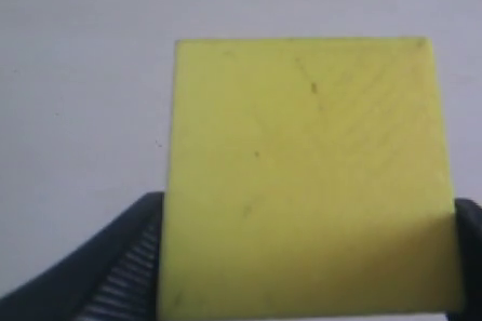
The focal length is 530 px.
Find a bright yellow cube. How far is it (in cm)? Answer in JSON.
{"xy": [309, 202], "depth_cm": 9.8}
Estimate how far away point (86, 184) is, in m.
0.308
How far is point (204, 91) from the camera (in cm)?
10.5
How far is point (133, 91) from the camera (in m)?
0.323
